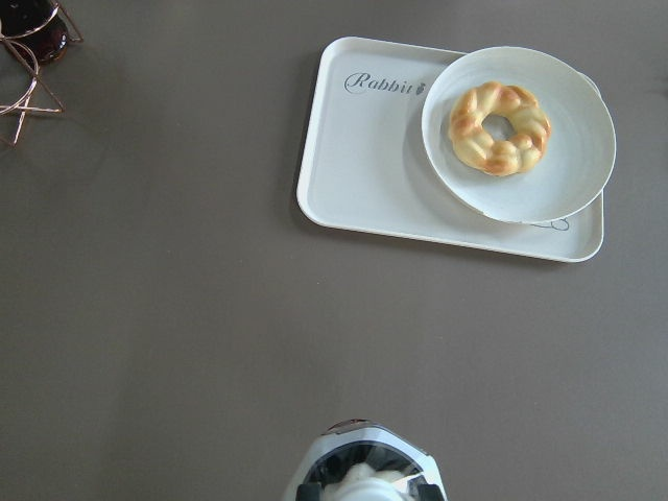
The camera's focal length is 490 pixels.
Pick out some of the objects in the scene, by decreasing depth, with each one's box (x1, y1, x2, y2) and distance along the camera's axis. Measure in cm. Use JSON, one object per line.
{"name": "white plate", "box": [422, 47, 616, 224], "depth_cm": 50.0}
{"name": "white rectangular tray", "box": [297, 38, 603, 262], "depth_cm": 49.9}
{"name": "braided bread ring", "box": [449, 81, 551, 176], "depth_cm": 47.9}
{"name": "dark glass bottle", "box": [0, 0, 69, 65], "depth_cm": 45.6}

